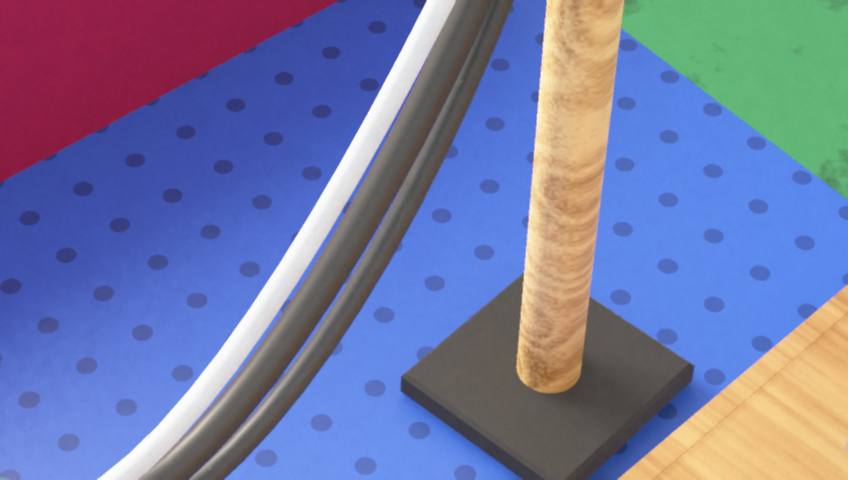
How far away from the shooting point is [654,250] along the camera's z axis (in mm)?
1108

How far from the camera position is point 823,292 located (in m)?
1.09

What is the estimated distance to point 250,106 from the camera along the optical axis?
1170mm

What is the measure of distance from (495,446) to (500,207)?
15.9 cm

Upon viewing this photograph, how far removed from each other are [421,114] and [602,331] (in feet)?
0.89

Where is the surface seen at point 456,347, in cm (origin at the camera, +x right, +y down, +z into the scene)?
(1.5, 5.0, 104.4)

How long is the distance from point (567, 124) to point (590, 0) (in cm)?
6.7

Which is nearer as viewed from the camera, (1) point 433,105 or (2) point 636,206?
(1) point 433,105

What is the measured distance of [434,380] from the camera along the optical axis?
1030 millimetres

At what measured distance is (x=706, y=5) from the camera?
7.867 feet

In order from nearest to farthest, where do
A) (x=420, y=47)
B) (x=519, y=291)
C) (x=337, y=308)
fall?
(x=420, y=47), (x=337, y=308), (x=519, y=291)

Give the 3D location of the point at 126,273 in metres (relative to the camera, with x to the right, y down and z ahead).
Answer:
(-0.144, 0.016, 1.090)

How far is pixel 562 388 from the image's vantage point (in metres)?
1.03

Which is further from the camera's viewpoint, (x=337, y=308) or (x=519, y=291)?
(x=519, y=291)

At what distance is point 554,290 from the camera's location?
0.97m

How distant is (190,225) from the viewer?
111.2cm

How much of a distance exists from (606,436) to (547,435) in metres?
0.03

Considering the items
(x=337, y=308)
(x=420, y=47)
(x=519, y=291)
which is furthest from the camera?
(x=519, y=291)

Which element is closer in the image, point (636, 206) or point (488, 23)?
point (488, 23)

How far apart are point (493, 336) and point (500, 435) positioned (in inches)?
2.29

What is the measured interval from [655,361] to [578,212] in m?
0.13

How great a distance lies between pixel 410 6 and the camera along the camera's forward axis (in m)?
1.23

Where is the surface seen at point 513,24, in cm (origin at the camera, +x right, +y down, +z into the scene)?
(4.9, -11.7, 121.8)
